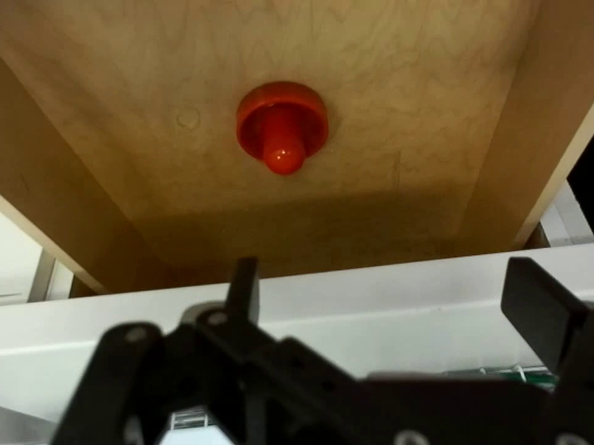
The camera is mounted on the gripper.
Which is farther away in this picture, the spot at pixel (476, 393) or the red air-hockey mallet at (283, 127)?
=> The red air-hockey mallet at (283, 127) lies farther out.
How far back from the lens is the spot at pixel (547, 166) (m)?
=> Looks like 0.314 m.
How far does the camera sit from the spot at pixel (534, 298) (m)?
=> The depth is 0.140 m.
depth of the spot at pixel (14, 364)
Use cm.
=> I'd estimate 35.2 cm.
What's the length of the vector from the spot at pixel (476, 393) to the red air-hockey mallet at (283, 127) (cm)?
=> About 28.3 cm apart.
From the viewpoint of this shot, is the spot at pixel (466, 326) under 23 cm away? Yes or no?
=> No
